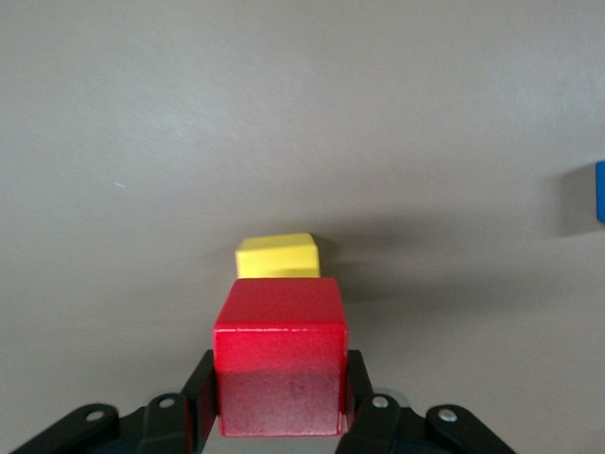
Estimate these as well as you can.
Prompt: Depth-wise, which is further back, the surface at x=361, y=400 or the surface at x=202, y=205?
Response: The more distant is the surface at x=202, y=205.

